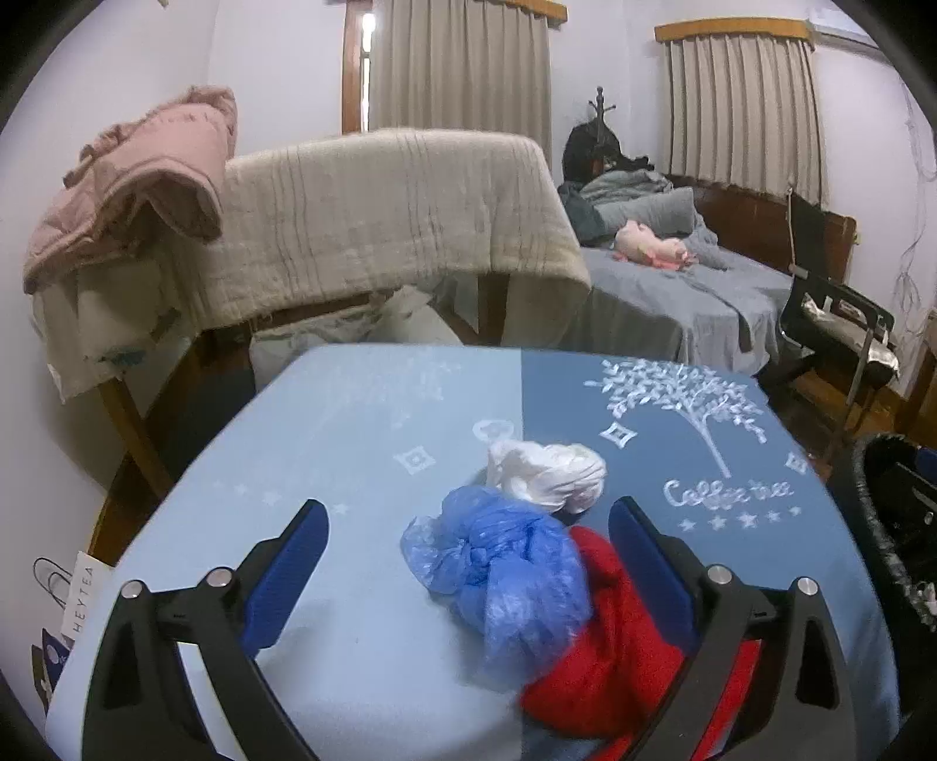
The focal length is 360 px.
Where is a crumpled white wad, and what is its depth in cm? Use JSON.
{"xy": [548, 477], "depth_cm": 19.6}
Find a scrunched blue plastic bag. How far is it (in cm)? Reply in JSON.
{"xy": [504, 565], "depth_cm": 14.7}
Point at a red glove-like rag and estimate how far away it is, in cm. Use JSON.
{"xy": [621, 644], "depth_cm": 11.6}
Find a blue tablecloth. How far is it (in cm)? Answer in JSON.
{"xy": [363, 445], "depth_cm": 27.3}
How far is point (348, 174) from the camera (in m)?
0.455
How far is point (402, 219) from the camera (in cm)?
52.4
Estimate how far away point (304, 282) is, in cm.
51.5
